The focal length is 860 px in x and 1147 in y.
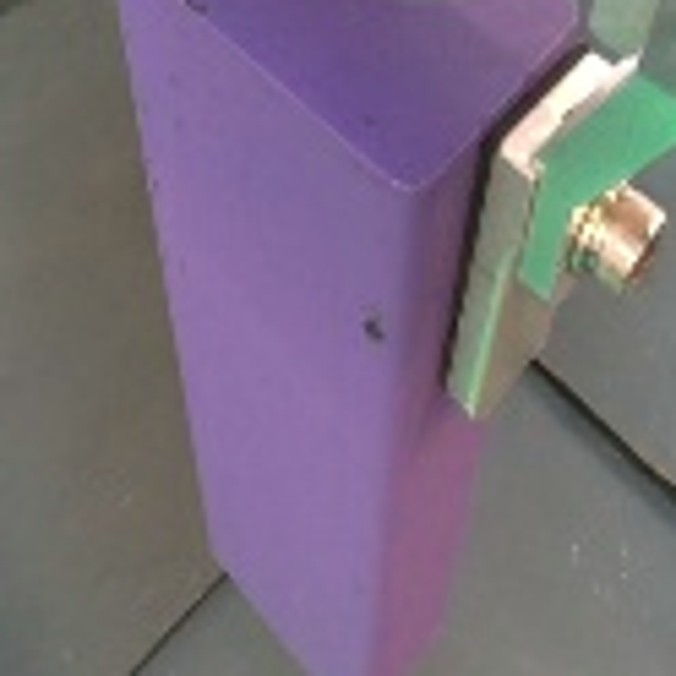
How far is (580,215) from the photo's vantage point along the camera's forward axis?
11.1 cm

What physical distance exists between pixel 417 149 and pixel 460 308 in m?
0.029

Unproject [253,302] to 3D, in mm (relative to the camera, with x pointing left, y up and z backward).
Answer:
(16, 5, -156)

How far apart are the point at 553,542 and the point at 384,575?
26.0 centimetres

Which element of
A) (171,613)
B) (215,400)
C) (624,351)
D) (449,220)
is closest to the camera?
(449,220)

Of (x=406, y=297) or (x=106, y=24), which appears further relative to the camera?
(x=106, y=24)

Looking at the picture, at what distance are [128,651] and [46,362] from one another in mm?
103

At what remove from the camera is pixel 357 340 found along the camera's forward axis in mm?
136

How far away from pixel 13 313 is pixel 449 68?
268 millimetres

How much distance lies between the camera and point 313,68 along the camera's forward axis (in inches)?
4.73

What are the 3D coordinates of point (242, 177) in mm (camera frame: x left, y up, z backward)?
(15, 19, -138)

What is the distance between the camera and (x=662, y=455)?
42.8 cm

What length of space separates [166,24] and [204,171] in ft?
0.067

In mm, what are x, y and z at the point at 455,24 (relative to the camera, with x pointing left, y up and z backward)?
(-16, 33, -123)

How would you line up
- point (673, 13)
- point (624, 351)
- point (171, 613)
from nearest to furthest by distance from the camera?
point (673, 13)
point (171, 613)
point (624, 351)

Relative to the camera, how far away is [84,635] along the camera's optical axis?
14.19 inches

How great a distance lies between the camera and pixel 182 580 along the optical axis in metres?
0.385

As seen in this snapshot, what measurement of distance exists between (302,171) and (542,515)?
0.330 metres

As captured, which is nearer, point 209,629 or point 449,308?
point 449,308

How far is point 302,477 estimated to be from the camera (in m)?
0.180

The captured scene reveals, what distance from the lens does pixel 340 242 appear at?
126mm

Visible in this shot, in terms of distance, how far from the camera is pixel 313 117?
0.117m

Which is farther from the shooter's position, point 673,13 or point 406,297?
point 406,297
